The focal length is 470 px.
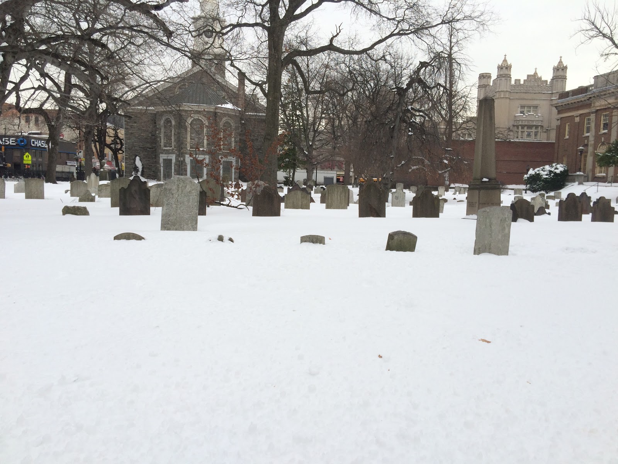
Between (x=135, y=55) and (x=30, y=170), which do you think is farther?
(x=30, y=170)

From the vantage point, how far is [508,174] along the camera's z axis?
1850 inches

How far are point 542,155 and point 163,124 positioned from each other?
36.4 meters

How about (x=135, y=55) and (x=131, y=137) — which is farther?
(x=131, y=137)

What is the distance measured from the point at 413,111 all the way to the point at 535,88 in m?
42.9

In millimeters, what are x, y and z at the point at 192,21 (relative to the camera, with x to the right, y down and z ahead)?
(-3334, -6040, 13430)

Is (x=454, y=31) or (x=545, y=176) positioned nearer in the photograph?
(x=454, y=31)

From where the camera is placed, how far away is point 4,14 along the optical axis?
7816mm

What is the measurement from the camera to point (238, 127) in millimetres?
36281

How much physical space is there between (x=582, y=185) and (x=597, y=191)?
16.7 feet

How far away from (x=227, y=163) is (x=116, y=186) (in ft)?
74.5

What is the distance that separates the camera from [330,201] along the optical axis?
15258 millimetres

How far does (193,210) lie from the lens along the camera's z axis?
25.2ft

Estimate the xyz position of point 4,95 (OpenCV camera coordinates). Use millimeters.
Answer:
(-7209, -3219, 11055)

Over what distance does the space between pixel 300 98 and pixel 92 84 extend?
70.9ft

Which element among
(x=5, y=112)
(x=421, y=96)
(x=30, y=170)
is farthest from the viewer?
(x=30, y=170)

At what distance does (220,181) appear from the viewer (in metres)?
13.4

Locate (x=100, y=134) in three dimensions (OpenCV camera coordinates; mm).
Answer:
(-12124, -5642, 27156)

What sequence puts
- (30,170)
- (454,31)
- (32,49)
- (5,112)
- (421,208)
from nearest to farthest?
1. (32,49)
2. (421,208)
3. (454,31)
4. (5,112)
5. (30,170)

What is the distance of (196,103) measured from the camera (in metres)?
35.6

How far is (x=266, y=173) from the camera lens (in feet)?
46.3

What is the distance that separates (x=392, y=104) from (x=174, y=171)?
69.4 feet

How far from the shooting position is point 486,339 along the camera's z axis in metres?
3.34
